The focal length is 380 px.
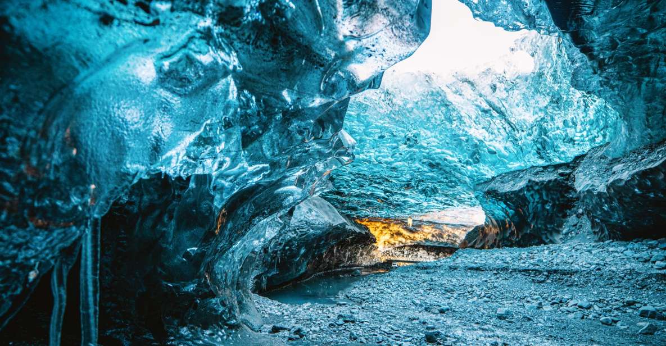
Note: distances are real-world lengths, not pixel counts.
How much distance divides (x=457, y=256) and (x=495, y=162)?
2.40 m

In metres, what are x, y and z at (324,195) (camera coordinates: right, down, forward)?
(-0.24, 0.62, 10.22)

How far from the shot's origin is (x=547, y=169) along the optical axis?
8242 mm

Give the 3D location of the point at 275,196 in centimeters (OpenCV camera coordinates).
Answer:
(-55, 23, 363)

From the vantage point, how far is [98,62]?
1.35 m

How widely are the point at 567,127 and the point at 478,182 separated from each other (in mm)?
2371

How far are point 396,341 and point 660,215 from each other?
174 inches

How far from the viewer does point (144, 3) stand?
140 centimetres

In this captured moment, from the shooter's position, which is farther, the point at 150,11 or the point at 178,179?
the point at 178,179

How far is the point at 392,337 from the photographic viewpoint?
2887 mm

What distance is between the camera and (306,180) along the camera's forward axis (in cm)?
379

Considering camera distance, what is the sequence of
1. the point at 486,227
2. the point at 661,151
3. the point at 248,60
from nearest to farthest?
the point at 248,60
the point at 661,151
the point at 486,227

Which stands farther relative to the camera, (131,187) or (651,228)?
(651,228)

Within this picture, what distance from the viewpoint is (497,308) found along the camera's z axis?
4.20m

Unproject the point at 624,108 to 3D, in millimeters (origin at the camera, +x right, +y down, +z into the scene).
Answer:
(3880, -856, 5016)

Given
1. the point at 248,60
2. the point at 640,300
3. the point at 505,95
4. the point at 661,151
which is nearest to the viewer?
the point at 248,60

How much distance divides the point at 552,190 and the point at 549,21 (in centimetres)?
519

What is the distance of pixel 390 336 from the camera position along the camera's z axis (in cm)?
292

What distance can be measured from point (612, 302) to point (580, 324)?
0.76 metres

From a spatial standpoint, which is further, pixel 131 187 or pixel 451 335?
pixel 451 335

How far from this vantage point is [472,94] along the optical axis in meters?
8.23

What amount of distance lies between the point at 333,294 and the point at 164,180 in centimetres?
421

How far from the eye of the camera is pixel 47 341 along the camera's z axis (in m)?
1.96
